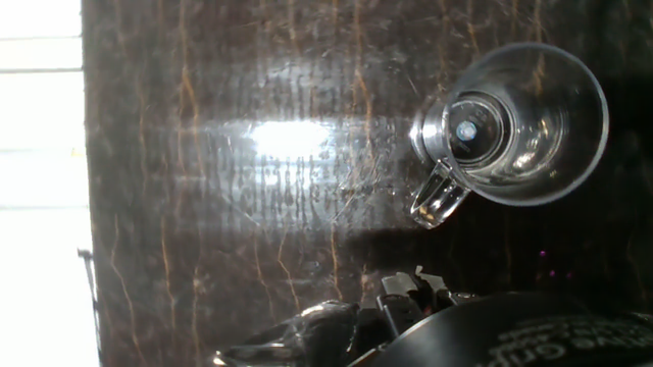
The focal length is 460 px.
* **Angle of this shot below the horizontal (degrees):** 85 deg
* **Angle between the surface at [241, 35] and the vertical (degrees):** 90 deg
